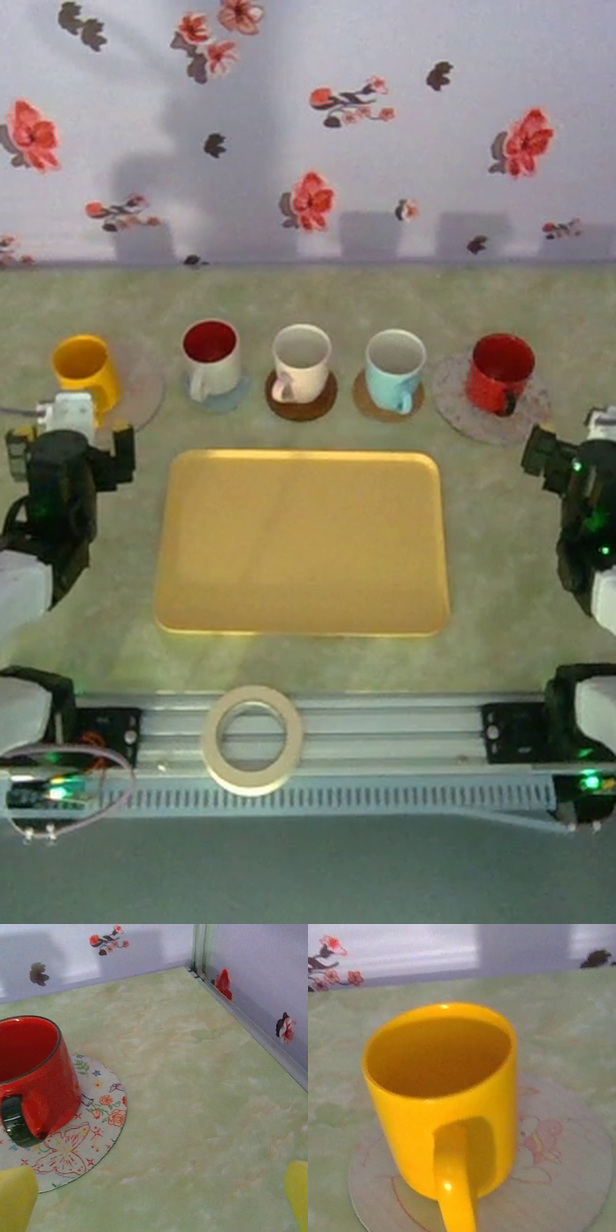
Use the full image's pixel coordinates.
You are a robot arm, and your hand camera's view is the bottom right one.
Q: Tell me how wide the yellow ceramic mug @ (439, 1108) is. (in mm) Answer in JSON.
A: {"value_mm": 74}
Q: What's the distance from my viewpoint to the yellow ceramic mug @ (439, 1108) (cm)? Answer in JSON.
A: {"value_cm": 18.7}
